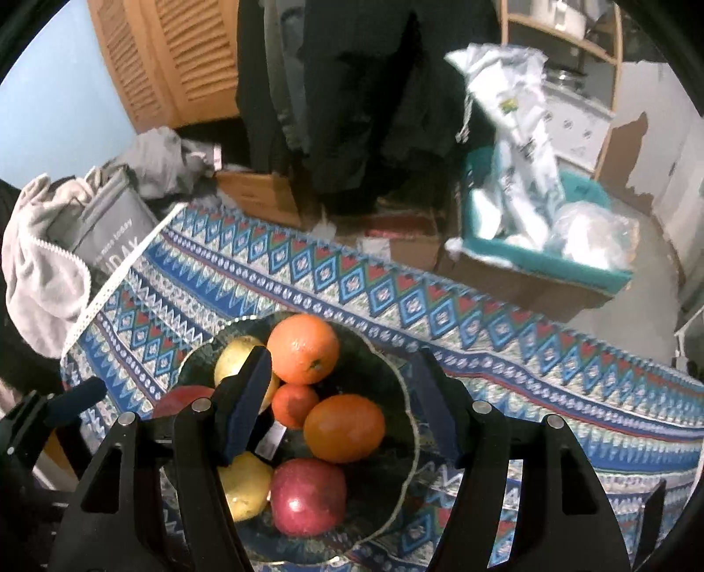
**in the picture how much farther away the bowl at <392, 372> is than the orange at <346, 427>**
Approx. 1.1 in

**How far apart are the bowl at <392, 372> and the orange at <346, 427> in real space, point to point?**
Approx. 2.3 in

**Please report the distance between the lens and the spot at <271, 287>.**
Approx. 13.2 in

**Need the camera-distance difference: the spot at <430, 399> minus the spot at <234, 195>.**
Approx. -30.3 in

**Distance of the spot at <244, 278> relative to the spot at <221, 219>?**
Approx. 5.0 in

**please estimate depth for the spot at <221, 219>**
Approx. 15.8 in

